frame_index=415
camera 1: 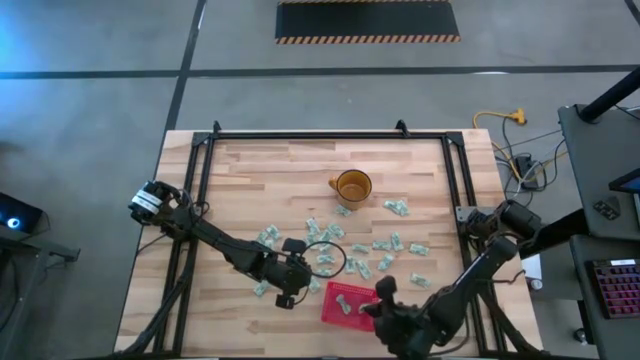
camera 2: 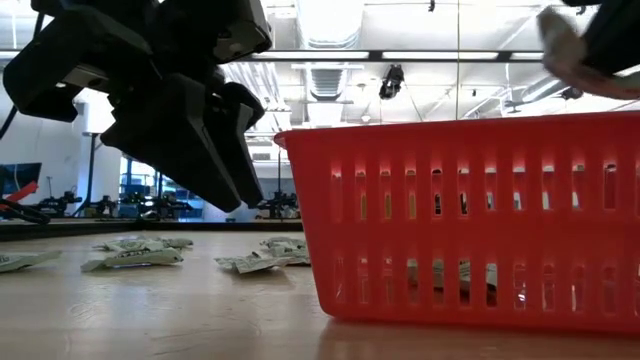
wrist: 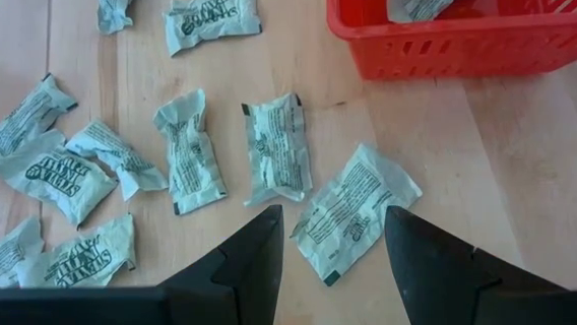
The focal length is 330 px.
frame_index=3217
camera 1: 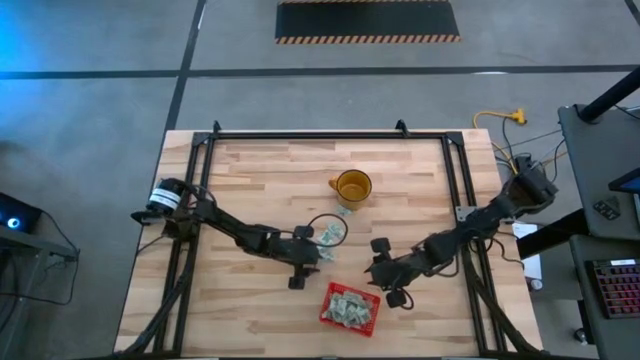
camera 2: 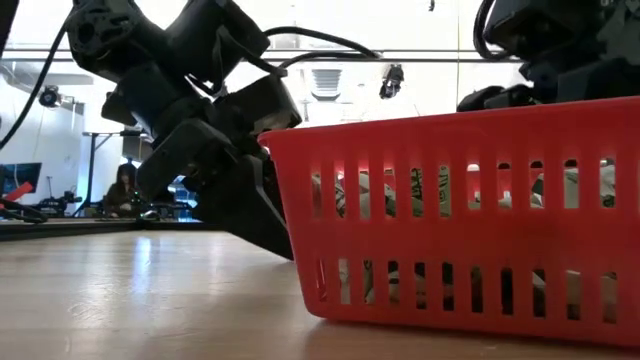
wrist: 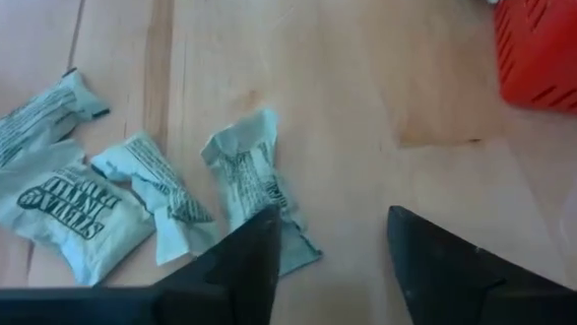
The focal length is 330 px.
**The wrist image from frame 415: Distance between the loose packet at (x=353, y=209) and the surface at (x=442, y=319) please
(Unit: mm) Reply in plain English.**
78 mm

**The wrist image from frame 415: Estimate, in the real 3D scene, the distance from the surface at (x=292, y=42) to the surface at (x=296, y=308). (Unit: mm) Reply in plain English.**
I'd say 131 mm.

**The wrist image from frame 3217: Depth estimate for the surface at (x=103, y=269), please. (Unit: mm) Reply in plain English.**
Depth: 106 mm.

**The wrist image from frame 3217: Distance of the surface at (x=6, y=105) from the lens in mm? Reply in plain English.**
The camera is 141 mm from the surface at (x=6, y=105).

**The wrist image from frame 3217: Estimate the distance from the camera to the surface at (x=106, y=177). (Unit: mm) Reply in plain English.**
Depth: 119 mm.

